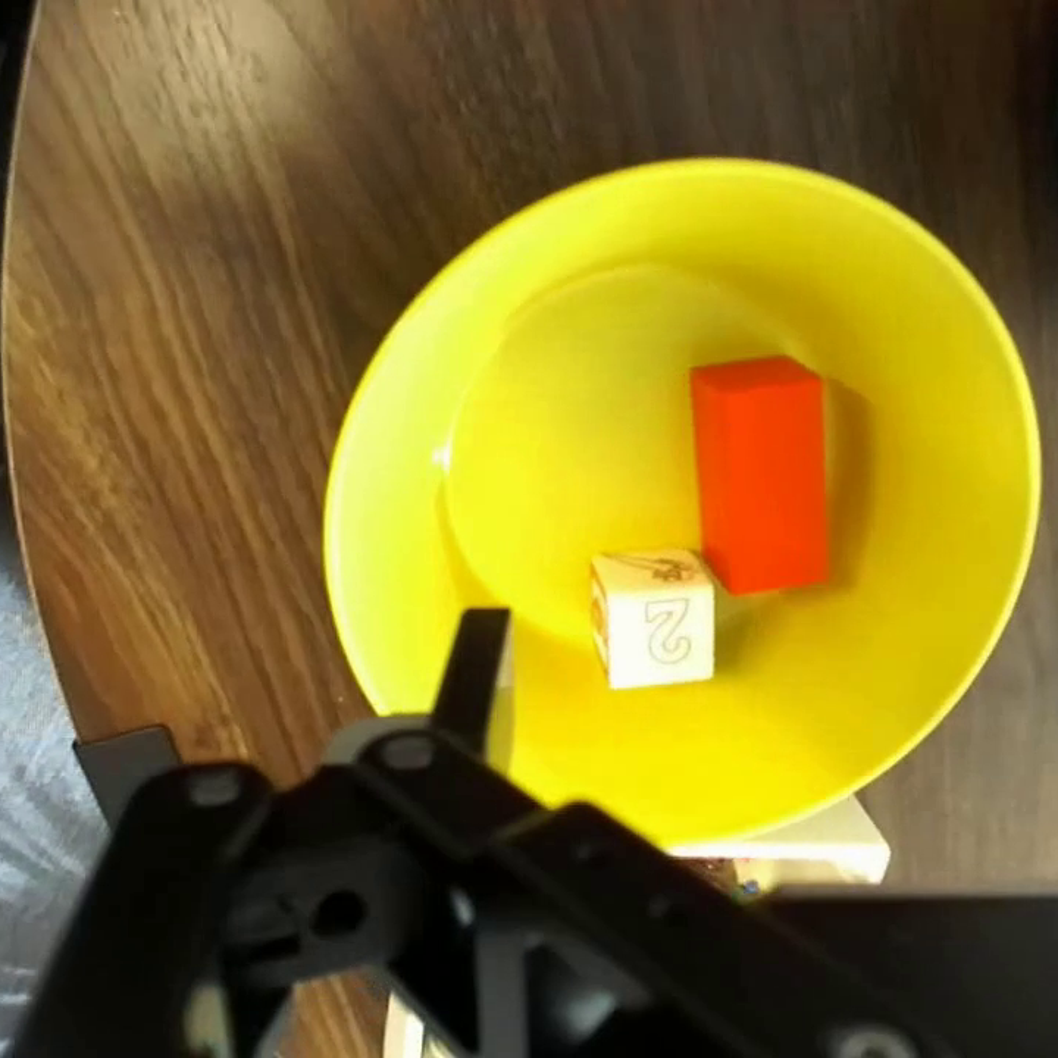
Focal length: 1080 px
<question>In the wrist camera's frame, what's the left/right, up/down and forward/back translation from the marked cube near (653, 589) to the orange block near (757, 394)?
[a] 2.6 cm left, 5.2 cm up, 1.8 cm back
[b] 2.6 cm left, 5.2 cm down, 1.8 cm back
[c] 2.6 cm right, 5.2 cm up, 1.8 cm back
[d] 2.6 cm right, 5.2 cm down, 1.8 cm back</question>
<answer>c</answer>
<question>In this photo, would you say the marked cube near (653, 589) is down or up from the yellow bowl near (679, 266)?
[a] up
[b] down</question>
<answer>b</answer>
<question>Quick one: the marked cube near (653, 589) narrower than 1 cm?
[a] Yes
[b] No</question>
<answer>b</answer>
